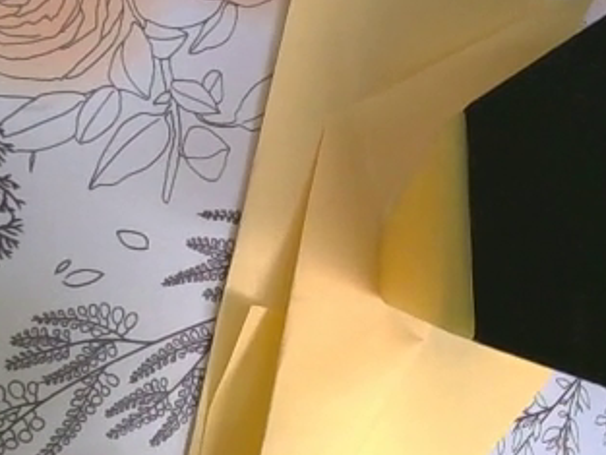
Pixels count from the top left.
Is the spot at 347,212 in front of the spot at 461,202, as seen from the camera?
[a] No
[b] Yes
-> a
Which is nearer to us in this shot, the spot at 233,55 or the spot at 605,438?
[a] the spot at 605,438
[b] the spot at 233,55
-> b
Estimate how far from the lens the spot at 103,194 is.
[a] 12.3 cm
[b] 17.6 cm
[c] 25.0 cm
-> a
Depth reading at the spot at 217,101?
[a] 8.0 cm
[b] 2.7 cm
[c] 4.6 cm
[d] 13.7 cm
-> d
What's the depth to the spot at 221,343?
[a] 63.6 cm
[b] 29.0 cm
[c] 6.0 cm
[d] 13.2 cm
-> d
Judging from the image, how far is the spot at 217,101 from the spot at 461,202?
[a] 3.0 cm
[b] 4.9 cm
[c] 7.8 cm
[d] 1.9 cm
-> b
